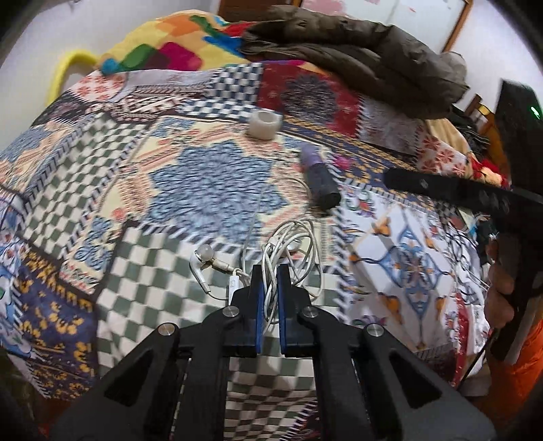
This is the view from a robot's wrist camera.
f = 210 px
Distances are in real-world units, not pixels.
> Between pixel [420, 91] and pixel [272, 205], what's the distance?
Close to 14.5 inches.
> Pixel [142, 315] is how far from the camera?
I'd estimate 4.5 inches.
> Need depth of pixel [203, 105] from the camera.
About 10.5 inches from the camera.
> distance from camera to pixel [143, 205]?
Maybe 6.4 inches.
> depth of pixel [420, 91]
Looks like 10.3 inches.
